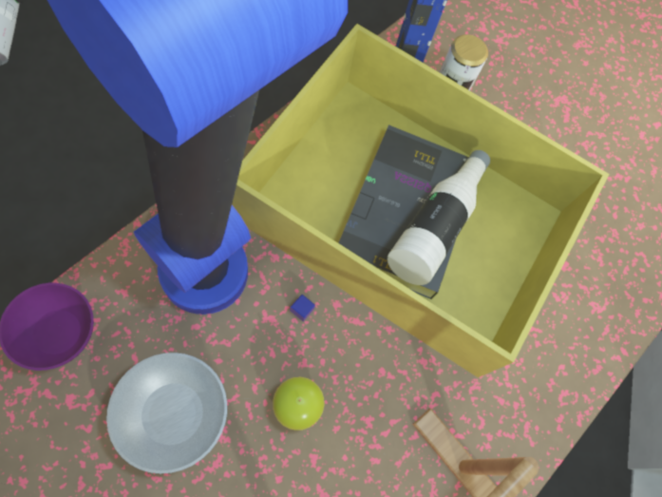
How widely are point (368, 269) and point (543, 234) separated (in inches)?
12.84

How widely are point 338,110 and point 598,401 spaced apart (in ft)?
1.836

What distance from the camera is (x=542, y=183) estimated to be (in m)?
0.843

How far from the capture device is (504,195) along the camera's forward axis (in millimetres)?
869

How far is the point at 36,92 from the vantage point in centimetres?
178.3

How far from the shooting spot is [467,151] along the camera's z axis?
2.893ft

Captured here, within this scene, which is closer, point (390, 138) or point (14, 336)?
point (14, 336)

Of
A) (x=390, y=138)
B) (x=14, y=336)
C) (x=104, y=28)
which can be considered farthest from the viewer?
(x=390, y=138)

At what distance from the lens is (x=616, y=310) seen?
824mm

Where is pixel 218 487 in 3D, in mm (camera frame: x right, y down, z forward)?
(-133, 284, 689)

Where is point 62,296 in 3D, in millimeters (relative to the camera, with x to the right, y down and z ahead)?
(-337, 61, 732)

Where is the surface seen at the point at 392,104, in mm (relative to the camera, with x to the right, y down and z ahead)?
(96, -224, 893)

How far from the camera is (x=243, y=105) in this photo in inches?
11.57

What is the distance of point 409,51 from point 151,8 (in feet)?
2.208

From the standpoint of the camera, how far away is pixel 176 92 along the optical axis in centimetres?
21.5

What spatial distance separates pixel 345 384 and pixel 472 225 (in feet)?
0.981

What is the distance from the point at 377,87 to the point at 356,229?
243 millimetres

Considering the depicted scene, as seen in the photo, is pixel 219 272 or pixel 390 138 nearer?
pixel 219 272

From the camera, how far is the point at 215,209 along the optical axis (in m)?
0.453

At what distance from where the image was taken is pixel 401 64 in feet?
2.660

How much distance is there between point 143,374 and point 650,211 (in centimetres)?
77.7

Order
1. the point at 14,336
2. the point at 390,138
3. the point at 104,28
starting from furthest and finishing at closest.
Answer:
the point at 390,138 → the point at 14,336 → the point at 104,28
